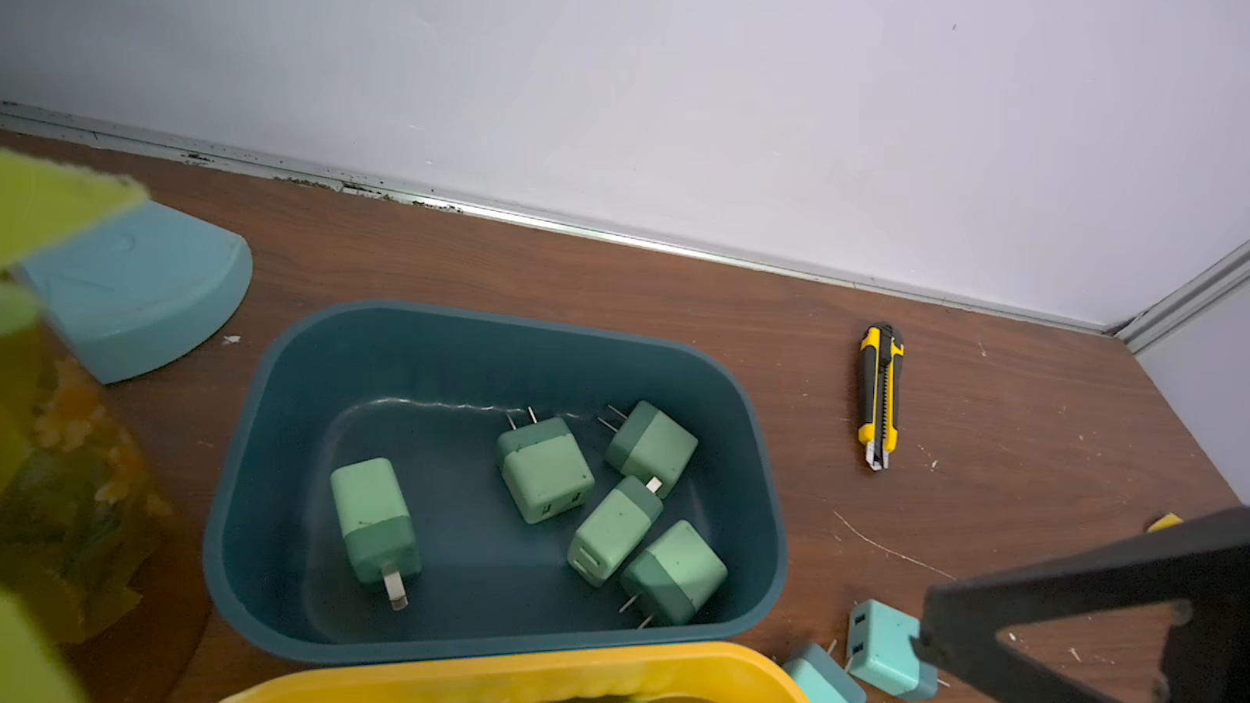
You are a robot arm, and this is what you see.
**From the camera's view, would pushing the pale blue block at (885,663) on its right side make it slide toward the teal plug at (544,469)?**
Yes

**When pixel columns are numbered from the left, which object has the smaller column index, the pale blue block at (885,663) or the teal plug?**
The teal plug

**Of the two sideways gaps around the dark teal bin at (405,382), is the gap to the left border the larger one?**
No

